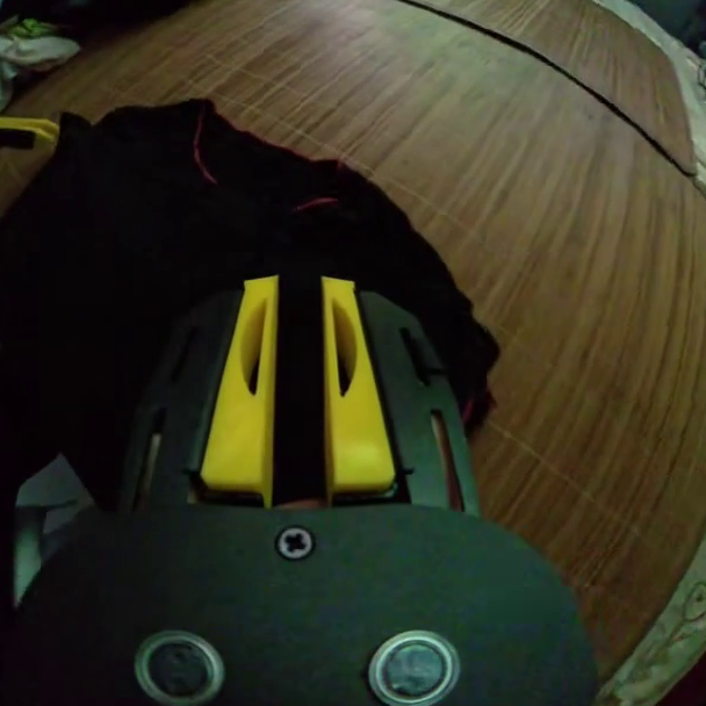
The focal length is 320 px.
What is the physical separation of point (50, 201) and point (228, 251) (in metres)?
0.24

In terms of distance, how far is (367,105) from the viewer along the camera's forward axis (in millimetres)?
269

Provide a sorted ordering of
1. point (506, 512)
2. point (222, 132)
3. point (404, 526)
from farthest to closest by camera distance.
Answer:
point (222, 132)
point (506, 512)
point (404, 526)

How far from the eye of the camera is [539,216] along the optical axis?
10.08 inches

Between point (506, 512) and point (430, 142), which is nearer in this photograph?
point (506, 512)

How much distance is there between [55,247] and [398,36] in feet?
1.59

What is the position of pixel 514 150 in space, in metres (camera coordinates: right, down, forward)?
(0.173, -0.194, 0.266)

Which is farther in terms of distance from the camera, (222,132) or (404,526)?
(222,132)

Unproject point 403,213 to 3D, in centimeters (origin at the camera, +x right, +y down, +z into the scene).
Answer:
(4.3, -10.9, 24.1)

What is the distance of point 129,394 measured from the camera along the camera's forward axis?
203 mm

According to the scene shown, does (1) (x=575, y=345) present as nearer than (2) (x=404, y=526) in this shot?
No

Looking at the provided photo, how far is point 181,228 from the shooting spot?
0.757 ft

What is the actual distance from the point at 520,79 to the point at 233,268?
416mm

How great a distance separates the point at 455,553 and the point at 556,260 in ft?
0.92

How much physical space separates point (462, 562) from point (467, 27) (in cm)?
56.9

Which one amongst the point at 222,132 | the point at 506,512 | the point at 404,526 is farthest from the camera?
the point at 222,132

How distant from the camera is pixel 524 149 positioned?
267mm

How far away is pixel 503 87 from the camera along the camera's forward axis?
0.917ft

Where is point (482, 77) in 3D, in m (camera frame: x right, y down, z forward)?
(0.171, -0.315, 0.281)

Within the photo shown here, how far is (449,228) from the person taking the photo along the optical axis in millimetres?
250

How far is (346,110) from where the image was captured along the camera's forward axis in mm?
267

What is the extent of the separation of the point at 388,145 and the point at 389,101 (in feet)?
0.22

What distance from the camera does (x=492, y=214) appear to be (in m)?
0.25
